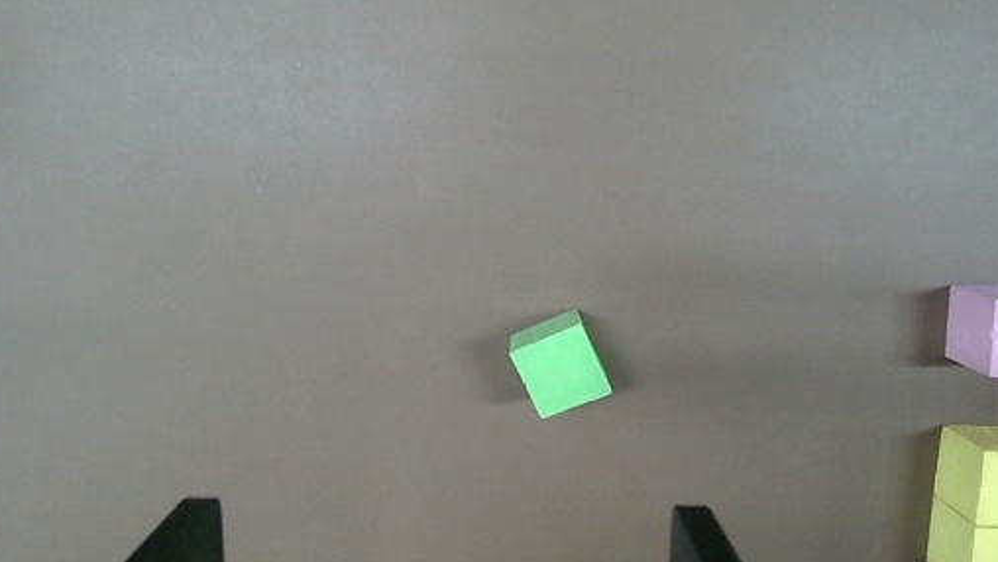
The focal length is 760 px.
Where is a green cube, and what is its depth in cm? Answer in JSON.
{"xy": [560, 364], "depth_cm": 58.4}
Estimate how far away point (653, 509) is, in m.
0.660
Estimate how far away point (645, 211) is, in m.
0.626
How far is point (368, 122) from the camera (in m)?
0.620
